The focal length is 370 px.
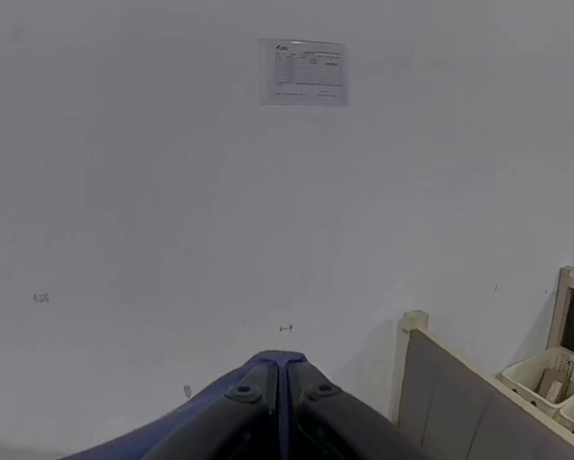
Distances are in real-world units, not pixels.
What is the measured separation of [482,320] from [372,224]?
0.58 m

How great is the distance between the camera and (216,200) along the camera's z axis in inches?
32.50

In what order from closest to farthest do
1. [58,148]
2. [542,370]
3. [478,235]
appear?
1. [58,148]
2. [478,235]
3. [542,370]

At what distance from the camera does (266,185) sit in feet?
2.79

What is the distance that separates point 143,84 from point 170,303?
0.51 meters

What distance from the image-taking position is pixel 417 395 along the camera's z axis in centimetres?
84.9

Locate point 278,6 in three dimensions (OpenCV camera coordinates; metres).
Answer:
(-0.021, -0.539, 0.777)

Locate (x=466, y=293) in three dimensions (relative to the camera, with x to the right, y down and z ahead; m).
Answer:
(0.574, 0.210, 1.076)

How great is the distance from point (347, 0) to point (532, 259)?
107.4 centimetres

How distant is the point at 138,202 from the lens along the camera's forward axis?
0.78 metres

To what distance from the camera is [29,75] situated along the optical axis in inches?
25.70

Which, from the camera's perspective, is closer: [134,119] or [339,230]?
[134,119]

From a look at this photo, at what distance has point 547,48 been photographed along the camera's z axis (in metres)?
1.02

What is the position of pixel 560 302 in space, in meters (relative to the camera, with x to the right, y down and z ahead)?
(1.120, 0.316, 1.221)

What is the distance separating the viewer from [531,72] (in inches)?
39.90

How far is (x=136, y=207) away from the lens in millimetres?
780

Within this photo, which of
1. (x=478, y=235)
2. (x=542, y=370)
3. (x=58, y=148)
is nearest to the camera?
(x=58, y=148)

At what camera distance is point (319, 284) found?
0.93 meters

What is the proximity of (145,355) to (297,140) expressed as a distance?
647mm

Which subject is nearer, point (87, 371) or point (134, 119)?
point (134, 119)

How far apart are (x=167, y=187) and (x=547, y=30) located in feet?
4.69

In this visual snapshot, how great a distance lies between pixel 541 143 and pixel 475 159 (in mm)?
353
